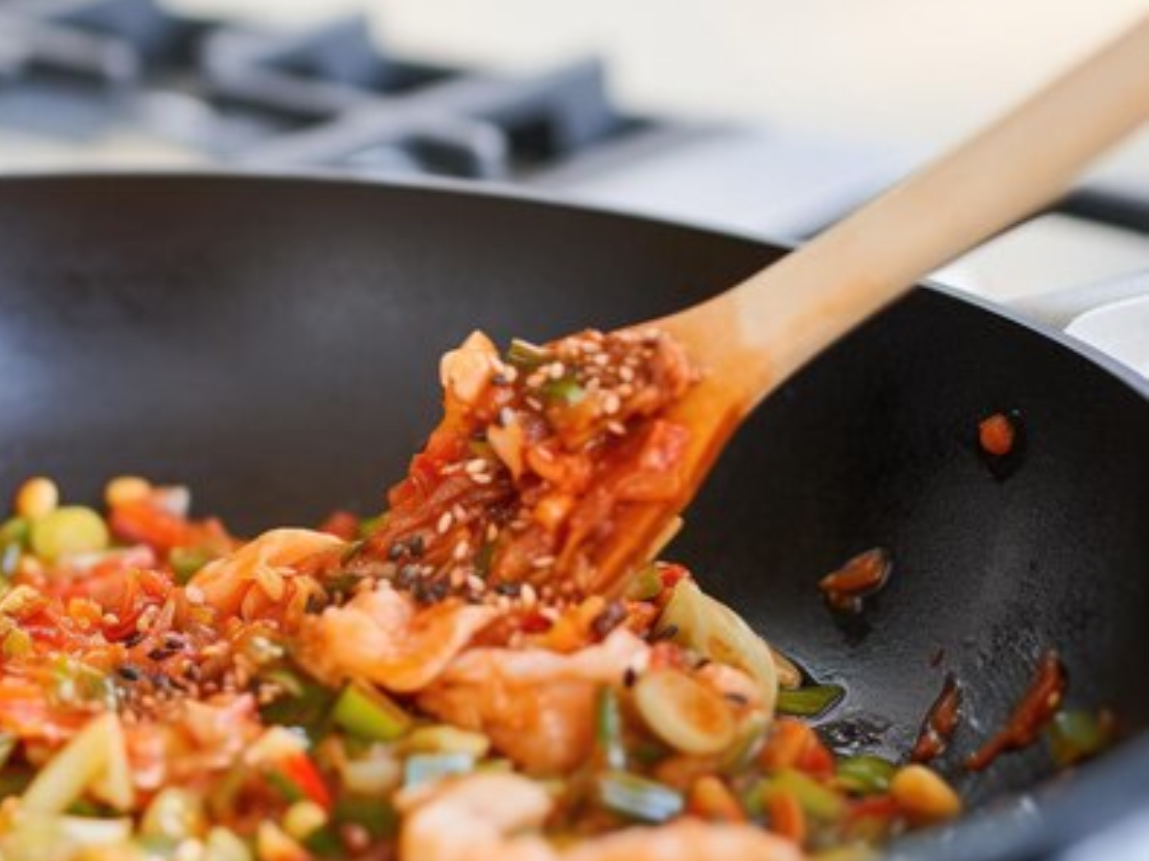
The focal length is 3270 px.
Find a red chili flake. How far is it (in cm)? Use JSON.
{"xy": [1028, 714], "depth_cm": 48.9}
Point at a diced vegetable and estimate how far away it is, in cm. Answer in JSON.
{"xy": [719, 635], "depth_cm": 52.3}
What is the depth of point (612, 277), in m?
0.59
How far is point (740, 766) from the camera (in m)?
0.49
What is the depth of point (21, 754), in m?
0.51
